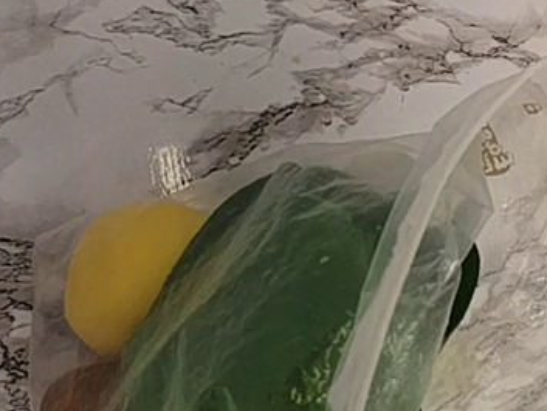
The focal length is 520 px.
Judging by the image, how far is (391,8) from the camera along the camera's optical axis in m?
0.329

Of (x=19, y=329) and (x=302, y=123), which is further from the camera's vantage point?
(x=302, y=123)

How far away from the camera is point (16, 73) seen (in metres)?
0.263

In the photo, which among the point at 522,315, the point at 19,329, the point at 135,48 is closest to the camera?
the point at 19,329

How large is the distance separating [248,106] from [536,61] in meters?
0.227

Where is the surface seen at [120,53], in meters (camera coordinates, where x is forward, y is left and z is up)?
(0.280, 0.088, 0.084)

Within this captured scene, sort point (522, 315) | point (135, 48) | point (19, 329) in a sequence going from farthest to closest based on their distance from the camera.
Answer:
point (522, 315), point (135, 48), point (19, 329)

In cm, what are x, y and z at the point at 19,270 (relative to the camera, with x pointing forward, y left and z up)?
(24.7, 13.1, -3.4)

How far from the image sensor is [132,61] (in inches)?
11.05

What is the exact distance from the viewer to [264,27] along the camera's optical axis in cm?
30.3

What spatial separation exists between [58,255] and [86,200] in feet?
0.104

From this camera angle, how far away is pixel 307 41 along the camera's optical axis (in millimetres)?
309

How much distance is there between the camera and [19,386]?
0.237m

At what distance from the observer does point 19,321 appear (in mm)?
243

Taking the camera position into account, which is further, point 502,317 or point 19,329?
point 502,317

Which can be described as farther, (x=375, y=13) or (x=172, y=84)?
(x=375, y=13)

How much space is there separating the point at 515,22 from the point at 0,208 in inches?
14.72

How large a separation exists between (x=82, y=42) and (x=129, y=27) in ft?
0.093

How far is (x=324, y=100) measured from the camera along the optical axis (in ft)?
0.999

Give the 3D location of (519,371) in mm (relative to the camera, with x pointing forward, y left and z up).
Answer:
(297, -154, -108)

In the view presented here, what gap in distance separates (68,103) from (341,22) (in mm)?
174

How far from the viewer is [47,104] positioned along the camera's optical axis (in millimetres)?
265

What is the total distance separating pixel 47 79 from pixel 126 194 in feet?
0.260
